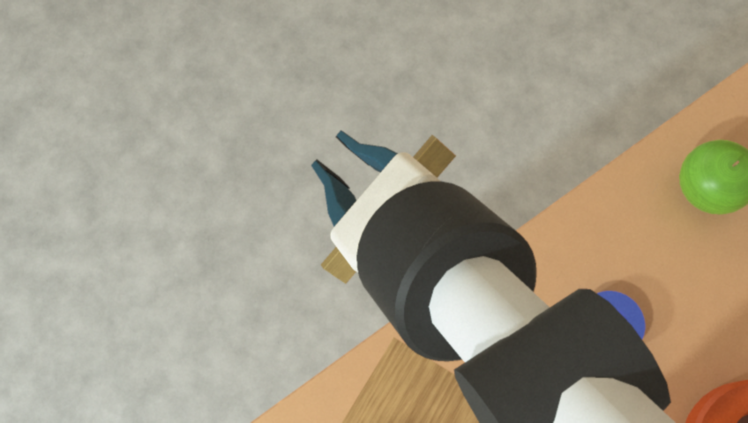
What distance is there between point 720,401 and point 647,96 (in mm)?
1175

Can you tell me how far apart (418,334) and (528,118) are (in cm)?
148.3

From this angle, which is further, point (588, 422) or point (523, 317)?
point (523, 317)

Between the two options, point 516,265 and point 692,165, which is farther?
point 692,165

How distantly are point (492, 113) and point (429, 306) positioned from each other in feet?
4.844

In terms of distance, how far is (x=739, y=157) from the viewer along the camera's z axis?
76.9 cm

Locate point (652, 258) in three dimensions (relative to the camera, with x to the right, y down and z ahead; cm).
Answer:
(28.5, 4.8, 81.2)

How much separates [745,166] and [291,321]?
3.530ft

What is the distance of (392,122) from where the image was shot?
1.783 metres

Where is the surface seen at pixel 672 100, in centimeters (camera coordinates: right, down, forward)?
(67.2, -24.9, 178.3)

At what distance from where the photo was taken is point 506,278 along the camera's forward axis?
13.16 inches

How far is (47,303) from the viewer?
1.682 m

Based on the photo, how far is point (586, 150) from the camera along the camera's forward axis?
1.754 m

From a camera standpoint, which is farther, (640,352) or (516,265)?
(516,265)

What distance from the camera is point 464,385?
0.300 metres

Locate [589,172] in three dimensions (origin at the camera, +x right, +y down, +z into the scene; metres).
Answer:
(0.473, -0.086, 1.739)

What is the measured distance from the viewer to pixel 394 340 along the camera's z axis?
794mm

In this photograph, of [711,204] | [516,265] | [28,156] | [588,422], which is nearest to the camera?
[588,422]

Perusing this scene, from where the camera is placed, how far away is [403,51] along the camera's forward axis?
1.832m

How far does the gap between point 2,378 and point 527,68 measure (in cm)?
132.0

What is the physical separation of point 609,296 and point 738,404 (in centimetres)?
15.0

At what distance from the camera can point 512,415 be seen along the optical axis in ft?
0.892

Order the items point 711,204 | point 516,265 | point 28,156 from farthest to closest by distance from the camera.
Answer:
point 28,156 → point 711,204 → point 516,265
